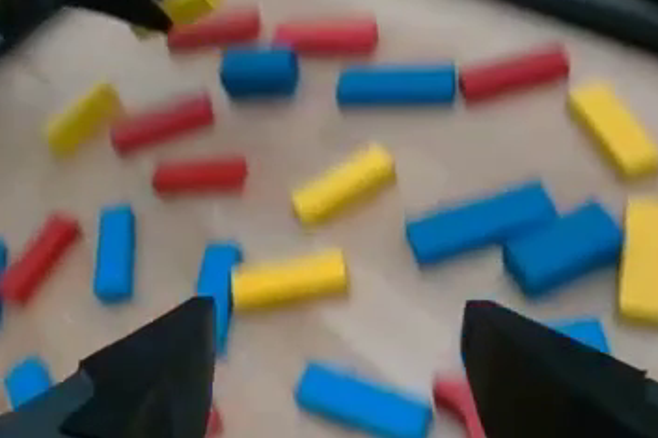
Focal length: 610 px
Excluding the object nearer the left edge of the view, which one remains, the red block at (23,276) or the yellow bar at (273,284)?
the yellow bar
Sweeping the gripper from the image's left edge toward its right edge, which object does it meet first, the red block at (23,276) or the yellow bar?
the red block
